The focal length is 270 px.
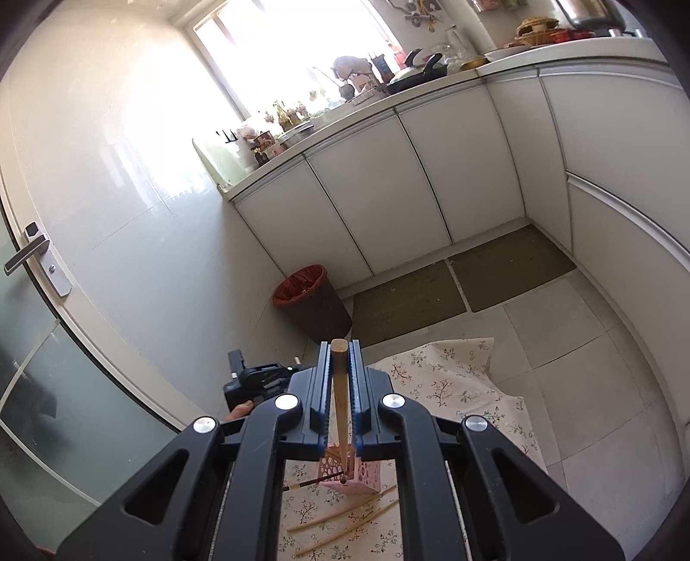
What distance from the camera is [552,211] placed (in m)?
0.730

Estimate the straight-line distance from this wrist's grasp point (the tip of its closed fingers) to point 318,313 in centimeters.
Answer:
96.1

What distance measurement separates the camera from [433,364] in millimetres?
511

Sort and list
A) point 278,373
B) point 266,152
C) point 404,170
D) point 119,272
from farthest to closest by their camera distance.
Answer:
point 266,152, point 404,170, point 119,272, point 278,373

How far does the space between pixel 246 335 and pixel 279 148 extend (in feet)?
3.540

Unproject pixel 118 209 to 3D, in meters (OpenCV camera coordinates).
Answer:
(-0.665, -0.226, 0.565)

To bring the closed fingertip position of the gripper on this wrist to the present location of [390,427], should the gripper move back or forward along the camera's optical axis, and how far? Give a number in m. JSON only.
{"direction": "back", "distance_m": 0.057}

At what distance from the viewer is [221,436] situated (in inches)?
2.52

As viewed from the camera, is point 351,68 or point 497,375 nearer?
point 497,375

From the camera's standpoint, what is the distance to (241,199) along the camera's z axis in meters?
1.100

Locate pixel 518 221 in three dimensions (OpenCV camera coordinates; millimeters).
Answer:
(843, -303, 1030)

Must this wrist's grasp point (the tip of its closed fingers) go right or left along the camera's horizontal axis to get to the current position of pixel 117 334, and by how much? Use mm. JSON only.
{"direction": "left", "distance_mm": 466}

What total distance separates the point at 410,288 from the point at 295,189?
2.217 feet

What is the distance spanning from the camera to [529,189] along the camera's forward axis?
0.839 metres

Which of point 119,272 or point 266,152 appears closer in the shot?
point 119,272

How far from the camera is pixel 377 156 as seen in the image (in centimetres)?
94.7

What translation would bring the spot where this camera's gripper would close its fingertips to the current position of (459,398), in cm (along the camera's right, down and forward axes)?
(22.4, 17.7, 30.4)

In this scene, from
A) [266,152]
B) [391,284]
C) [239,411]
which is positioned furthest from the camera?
[266,152]

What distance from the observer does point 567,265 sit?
76.2 centimetres

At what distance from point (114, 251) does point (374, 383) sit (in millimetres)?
785

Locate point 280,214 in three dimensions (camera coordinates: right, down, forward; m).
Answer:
(-0.265, -0.313, 1.130)

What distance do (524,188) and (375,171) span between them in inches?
26.01

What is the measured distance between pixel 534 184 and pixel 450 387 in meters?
0.874

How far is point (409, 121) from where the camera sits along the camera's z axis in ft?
2.780

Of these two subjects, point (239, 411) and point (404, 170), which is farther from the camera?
point (404, 170)

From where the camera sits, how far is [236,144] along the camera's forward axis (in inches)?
50.80

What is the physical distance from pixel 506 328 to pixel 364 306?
683 mm
